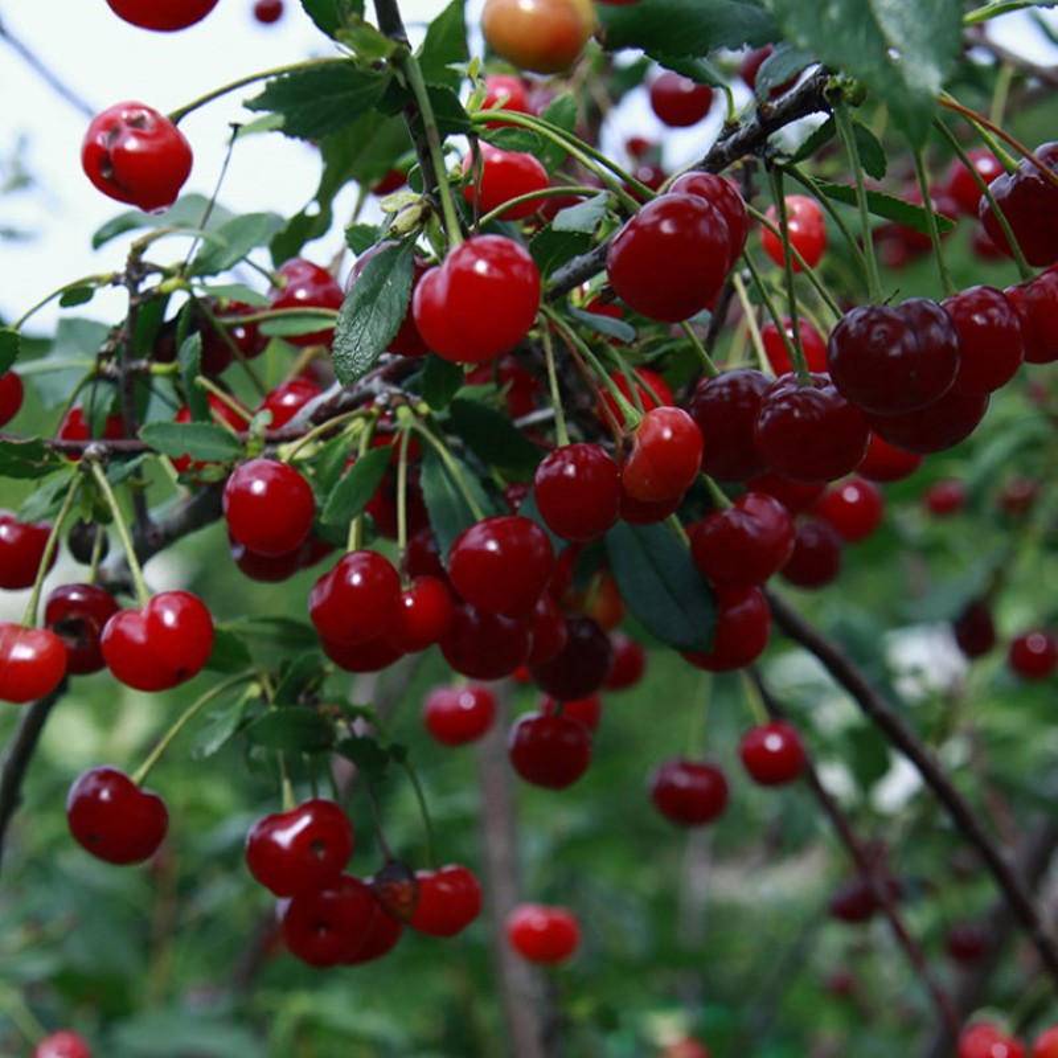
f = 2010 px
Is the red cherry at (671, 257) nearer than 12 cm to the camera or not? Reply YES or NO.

NO.

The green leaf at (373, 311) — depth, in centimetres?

31.6 cm.

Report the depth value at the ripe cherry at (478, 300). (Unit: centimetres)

28.7 cm.

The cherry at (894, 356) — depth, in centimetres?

30.2 cm.

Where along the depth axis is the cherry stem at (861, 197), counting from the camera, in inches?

11.8 in.

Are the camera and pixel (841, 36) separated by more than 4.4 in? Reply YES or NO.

YES.

